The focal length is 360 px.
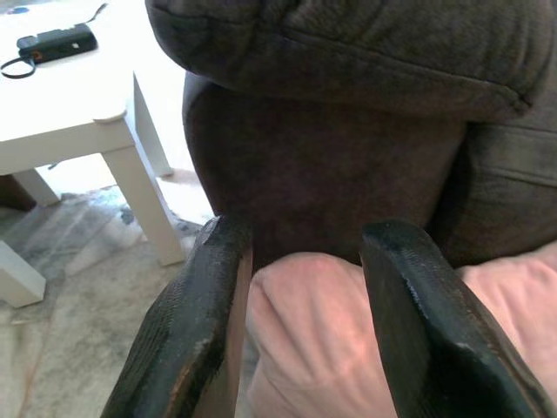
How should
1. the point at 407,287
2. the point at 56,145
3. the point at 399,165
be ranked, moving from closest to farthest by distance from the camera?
the point at 407,287, the point at 399,165, the point at 56,145

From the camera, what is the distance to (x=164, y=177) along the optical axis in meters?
0.903

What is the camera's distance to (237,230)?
83mm

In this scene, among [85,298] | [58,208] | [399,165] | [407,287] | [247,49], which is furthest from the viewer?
[58,208]

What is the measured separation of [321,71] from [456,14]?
7.2cm

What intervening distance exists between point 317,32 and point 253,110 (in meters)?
0.080

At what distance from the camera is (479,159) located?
29.0 cm

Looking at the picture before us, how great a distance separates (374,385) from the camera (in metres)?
0.294

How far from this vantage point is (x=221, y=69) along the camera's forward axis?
187mm

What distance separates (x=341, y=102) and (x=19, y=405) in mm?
703

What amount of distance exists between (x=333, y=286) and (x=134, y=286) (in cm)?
52.9

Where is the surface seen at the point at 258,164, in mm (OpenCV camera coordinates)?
(-17, -33, 278)

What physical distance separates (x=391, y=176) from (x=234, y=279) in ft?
0.852

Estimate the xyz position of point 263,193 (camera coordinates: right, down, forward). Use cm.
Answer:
(-1.5, -1.1, 30.3)

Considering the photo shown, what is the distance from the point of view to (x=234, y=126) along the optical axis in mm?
248

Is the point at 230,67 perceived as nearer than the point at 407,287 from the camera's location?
No

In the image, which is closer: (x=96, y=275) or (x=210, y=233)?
(x=210, y=233)

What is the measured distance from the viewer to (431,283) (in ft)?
0.210

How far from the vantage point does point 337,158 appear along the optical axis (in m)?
0.280

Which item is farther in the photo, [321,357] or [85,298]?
[85,298]

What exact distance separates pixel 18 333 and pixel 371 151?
2.410 feet

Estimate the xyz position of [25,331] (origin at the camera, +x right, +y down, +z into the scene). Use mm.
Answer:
(-480, 237, 657)

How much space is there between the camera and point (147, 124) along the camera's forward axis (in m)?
0.794
